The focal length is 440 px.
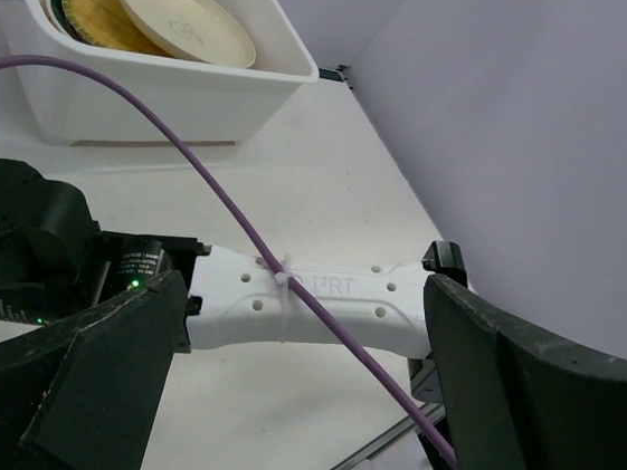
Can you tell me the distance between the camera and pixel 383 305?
306mm

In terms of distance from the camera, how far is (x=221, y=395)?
0.467m

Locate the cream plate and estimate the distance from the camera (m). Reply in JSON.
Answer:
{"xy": [187, 17], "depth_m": 0.624}

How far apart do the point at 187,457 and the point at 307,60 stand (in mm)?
504

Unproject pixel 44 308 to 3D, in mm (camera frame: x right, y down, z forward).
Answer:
(-168, 46, 273)

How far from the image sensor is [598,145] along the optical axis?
72.4 cm

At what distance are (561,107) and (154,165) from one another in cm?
68.0

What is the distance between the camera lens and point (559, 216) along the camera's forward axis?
30.71 inches

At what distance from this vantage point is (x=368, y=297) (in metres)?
0.308

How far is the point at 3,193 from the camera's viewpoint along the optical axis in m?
0.233

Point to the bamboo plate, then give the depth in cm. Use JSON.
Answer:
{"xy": [97, 17], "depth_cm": 53.7}

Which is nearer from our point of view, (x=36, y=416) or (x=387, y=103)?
(x=36, y=416)

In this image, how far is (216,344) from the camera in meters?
0.310

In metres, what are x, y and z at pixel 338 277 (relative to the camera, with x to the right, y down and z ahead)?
(0.018, 0.030, 0.315)

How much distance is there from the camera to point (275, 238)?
62.8 centimetres

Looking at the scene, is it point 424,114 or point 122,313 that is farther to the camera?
point 424,114

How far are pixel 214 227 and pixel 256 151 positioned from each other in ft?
0.598

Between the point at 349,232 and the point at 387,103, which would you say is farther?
the point at 387,103

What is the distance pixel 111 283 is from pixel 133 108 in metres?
0.272
